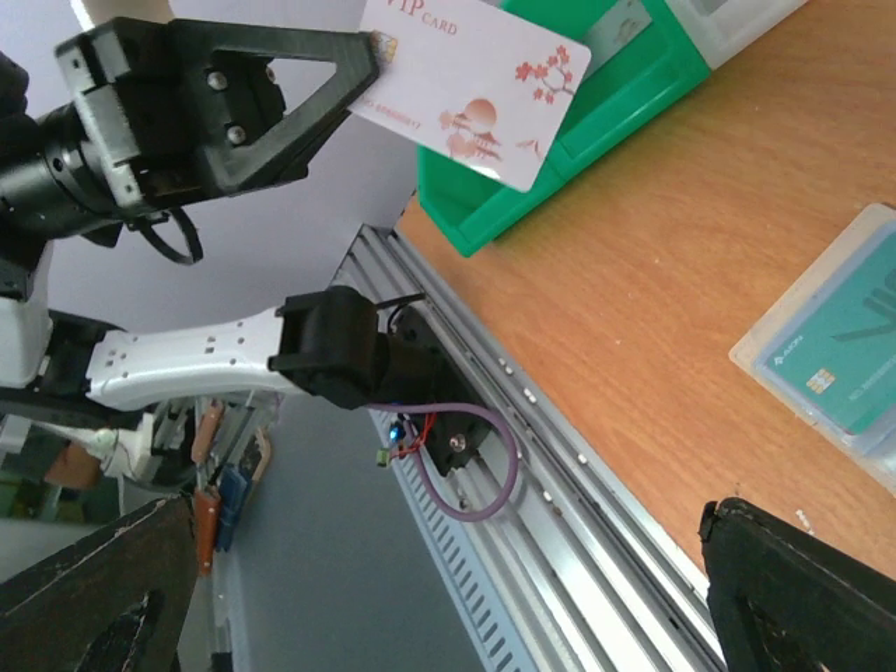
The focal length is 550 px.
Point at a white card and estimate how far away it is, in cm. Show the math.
Location: (476, 84)
Endpoints: (374, 38), (561, 122)
Apparent size = √((561 - 374)² + (122 - 38)²) = 205 px
Physical size ≈ 7.7 cm
Depth = focal length × physical size / apparent size = 550 × 7.7 / 205 = 20.7 cm
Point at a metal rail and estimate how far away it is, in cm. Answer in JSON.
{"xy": [560, 464], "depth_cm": 39.3}
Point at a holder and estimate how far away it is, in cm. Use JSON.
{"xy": [840, 352], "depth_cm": 26.0}
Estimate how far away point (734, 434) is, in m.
0.299
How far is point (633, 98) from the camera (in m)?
0.373
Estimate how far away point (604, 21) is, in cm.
47.7
